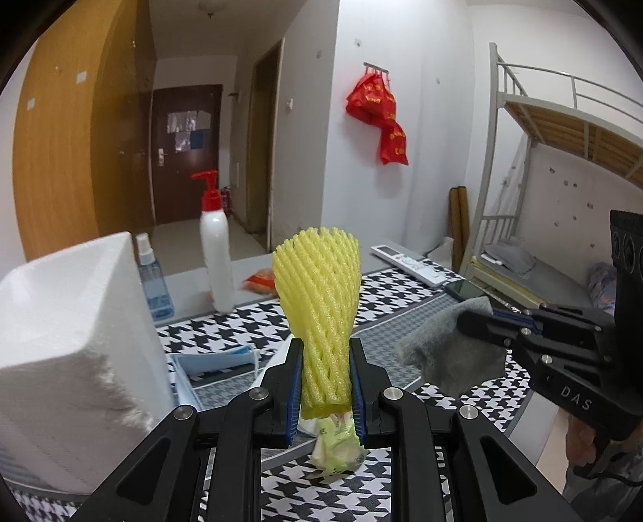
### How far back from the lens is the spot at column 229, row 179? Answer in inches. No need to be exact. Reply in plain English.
The z-distance from the camera to the spot at column 229, row 179 is 135in.

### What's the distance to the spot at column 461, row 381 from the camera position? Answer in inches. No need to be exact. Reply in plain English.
The camera sees the spot at column 461, row 381 at a depth of 6in.

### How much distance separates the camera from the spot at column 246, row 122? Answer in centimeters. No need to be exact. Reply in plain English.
The distance from the camera to the spot at column 246, row 122 is 247cm.

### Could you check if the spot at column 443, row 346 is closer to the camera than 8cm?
No

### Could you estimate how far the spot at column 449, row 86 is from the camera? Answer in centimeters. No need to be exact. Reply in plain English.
The spot at column 449, row 86 has a depth from the camera of 155cm.

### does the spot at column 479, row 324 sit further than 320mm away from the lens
No

